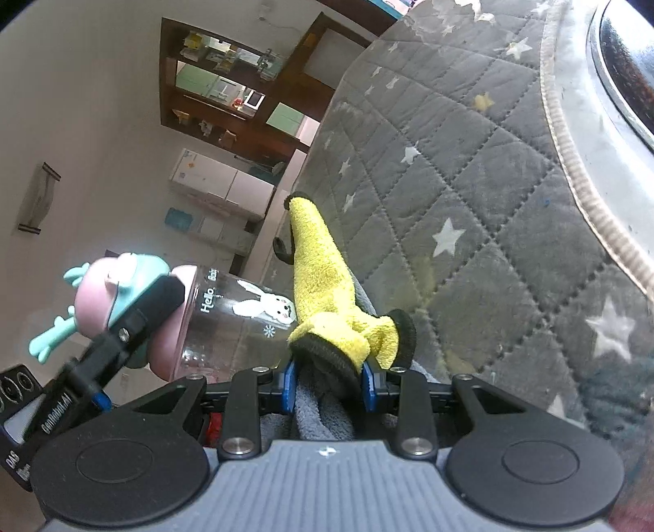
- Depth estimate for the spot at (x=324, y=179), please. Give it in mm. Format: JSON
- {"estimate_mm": 421}
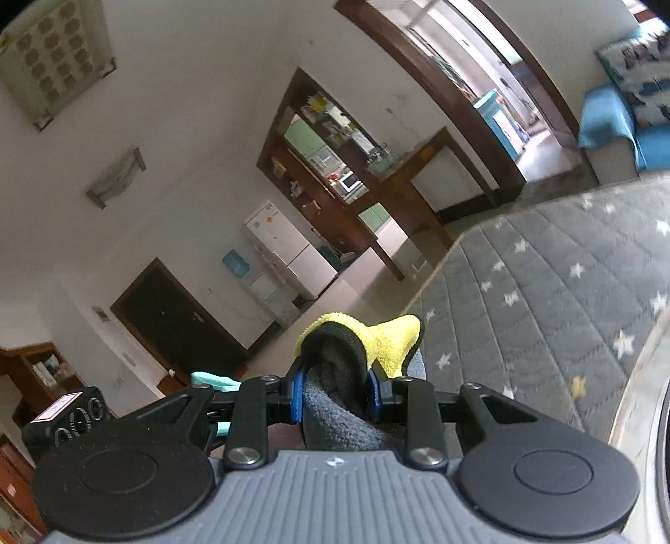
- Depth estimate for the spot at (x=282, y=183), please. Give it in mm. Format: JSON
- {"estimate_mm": 4666}
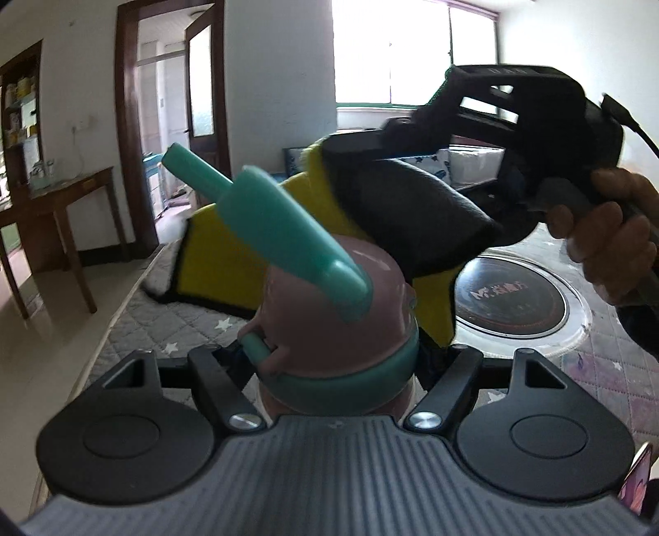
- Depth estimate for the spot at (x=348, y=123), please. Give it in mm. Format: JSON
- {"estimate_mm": 2700}
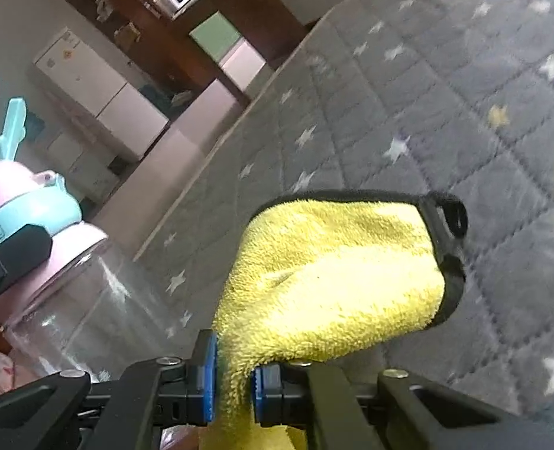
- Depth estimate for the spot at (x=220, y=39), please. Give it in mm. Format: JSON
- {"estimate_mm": 4410}
